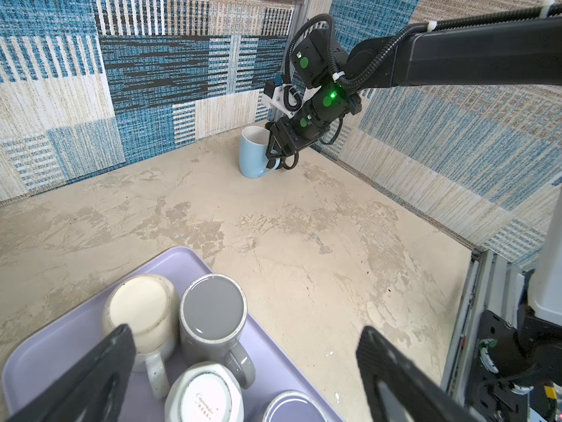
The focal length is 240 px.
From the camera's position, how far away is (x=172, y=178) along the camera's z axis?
0.535 m

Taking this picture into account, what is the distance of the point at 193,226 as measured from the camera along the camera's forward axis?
0.463 metres

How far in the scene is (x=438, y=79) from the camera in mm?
319

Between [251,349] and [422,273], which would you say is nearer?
[251,349]

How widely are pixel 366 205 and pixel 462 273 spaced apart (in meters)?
0.239

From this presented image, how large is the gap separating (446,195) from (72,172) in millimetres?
910

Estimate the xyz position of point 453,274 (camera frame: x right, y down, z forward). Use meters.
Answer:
(0.371, 0.128, 0.582)

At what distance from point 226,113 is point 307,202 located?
14.68 inches

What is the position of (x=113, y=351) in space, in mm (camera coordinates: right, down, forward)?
(-58, 45, 75)

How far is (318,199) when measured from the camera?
63.1 cm

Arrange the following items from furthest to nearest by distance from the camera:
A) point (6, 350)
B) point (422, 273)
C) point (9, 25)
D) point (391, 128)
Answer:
point (391, 128), point (422, 273), point (9, 25), point (6, 350)

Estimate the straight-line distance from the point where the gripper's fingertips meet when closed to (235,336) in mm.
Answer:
176

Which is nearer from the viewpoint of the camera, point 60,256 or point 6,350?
point 6,350

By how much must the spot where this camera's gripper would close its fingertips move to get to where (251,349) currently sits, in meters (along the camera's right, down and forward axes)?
(-0.031, 0.140, 0.254)

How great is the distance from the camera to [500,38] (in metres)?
0.279

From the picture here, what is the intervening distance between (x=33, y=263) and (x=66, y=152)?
8.89 inches

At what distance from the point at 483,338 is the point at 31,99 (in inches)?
34.97

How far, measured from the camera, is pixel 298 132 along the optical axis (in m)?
0.461

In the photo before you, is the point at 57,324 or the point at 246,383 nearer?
the point at 246,383

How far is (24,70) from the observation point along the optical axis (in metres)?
0.325

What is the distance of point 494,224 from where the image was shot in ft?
2.135

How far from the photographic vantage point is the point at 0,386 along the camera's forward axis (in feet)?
0.777

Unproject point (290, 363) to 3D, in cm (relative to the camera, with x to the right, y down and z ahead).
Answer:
(1.0, 20.0, 34.3)

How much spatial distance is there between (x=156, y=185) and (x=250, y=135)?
25.5 centimetres

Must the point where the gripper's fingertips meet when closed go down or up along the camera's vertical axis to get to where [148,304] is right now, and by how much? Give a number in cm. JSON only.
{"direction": "down", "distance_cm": 5.3}

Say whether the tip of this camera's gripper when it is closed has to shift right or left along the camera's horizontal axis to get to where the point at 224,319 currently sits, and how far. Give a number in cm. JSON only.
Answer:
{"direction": "left", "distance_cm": 4.9}

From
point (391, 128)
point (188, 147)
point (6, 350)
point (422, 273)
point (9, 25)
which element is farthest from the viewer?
point (391, 128)
